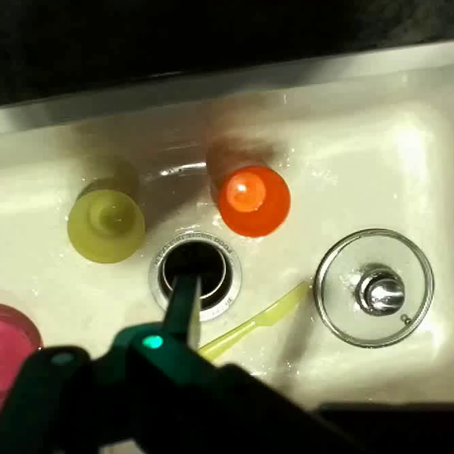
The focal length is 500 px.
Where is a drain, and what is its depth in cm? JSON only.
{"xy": [196, 254], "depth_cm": 61.7}
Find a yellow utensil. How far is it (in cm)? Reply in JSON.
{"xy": [280, 307], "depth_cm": 63.3}
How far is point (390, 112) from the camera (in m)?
0.595
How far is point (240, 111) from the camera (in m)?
0.568
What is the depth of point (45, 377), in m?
0.102
